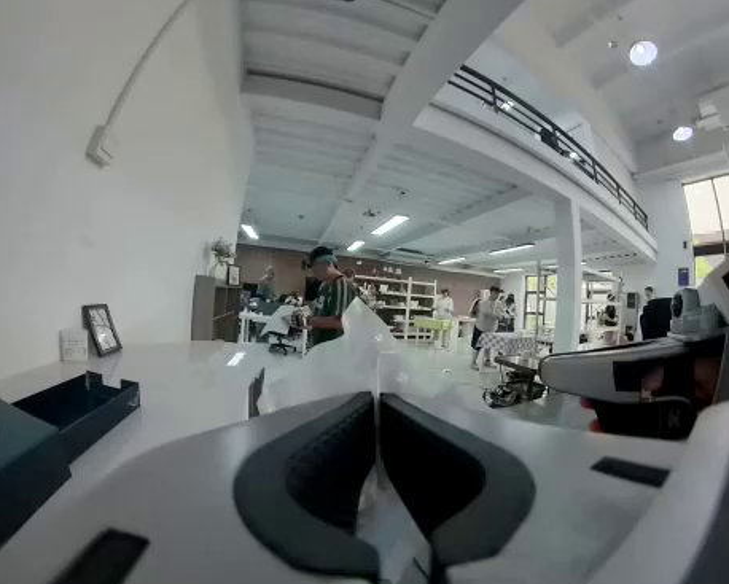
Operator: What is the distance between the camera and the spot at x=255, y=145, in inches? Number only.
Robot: 83.6
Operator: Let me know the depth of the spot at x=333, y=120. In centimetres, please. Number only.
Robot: 171.0
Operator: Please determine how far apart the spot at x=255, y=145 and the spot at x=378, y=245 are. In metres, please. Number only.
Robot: 2.671
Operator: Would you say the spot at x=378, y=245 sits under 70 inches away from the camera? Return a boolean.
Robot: False
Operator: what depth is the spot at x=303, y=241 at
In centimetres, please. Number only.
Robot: 430.1
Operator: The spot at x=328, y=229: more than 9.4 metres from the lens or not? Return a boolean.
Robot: False
